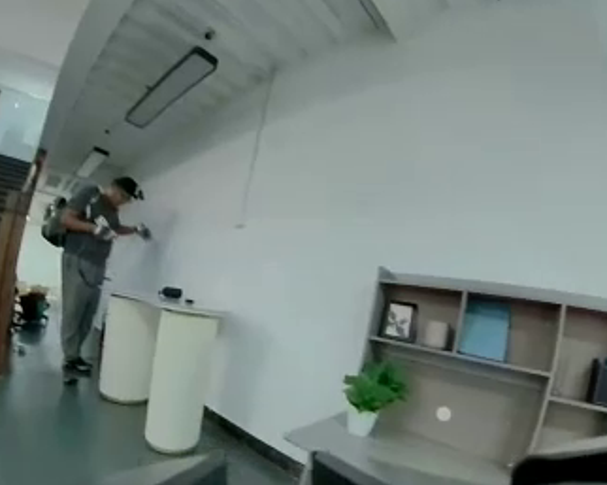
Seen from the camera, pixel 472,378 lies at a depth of 33.6 inches.
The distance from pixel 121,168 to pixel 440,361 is 193.9 inches.
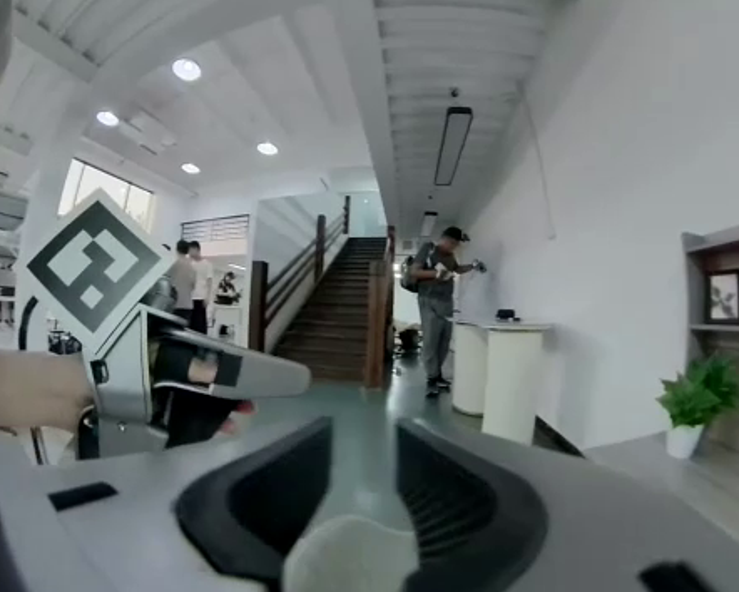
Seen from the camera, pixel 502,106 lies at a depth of 69.8 inches.
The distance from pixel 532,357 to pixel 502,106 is 83.2 inches.
